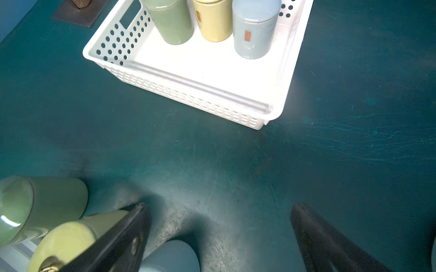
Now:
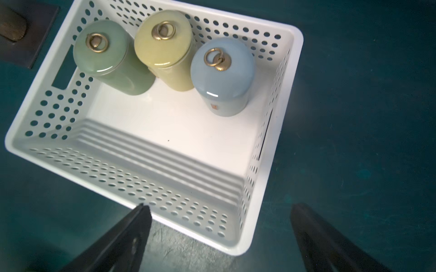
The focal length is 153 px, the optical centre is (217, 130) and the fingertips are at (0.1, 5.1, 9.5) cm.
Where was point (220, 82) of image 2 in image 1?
[256, 6]
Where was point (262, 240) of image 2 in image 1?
[284, 152]
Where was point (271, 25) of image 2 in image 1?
out of view
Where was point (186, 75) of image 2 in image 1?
[224, 19]
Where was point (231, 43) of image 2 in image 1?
out of view
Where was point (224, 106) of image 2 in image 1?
[256, 32]
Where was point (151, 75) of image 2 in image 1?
[191, 29]
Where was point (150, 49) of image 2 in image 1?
out of view
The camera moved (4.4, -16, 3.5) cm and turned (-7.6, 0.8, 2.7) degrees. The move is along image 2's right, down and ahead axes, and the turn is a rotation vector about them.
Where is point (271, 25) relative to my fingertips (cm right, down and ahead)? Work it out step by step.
Match in image 1: out of view, so can't triangulate
Estimated depth ~ 19.2 cm
Right of the camera ~ 6.7 cm
Down from the camera ~ -12.3 cm
From the fingertips = (right, down, depth) - fingertips = (6.7, -12.3, 19.2) - (0.1, 5.1, 9.5) = (6.6, -17.4, 9.7) cm
Between the fingers? no
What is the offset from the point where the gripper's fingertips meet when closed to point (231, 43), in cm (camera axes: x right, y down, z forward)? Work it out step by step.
Match in image 1: out of view, so can't triangulate
Estimated depth ~ 18.0 cm
Right of the camera ~ 1.6 cm
Down from the camera ~ -9.6 cm
From the fingertips = (right, down, depth) - fingertips = (1.6, -9.6, 18.0) - (0.1, 5.1, 9.5) = (1.5, -14.7, 8.5) cm
Between the fingers? no
